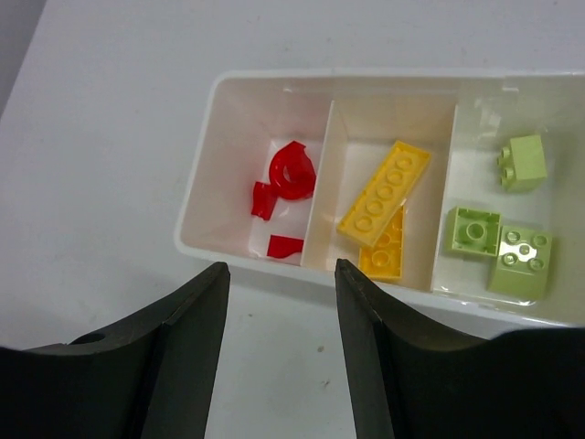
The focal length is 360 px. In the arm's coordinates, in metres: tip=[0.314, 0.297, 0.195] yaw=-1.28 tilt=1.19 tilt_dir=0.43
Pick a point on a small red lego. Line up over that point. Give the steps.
Small red lego: at (281, 246)
Where the gripper would land: (325, 287)
Gap right in the picture ≈ -0.060 m
Gap up in the picture ≈ 0.047 m
Picture right, in the arm's axes = (cos(yaw), sin(yaw)) = (cos(-1.28), sin(-1.28)) = (0.287, -0.958)
Picture up, in the arm's axes = (-sin(yaw), cos(yaw)) = (0.958, 0.287)
Move = gap right × picture right + gap up × picture up = -0.060 × (0.287, -0.958) + 0.047 × (0.958, 0.287) = (0.028, 0.071) m
New position = tip + move = (0.314, 0.297) + (0.028, 0.071) = (0.342, 0.368) m
Distance to move = √(0.028² + 0.071²) = 0.076 m
Lined up before moving (within 0.02 m)? 0.076 ≥ 0.02, so no
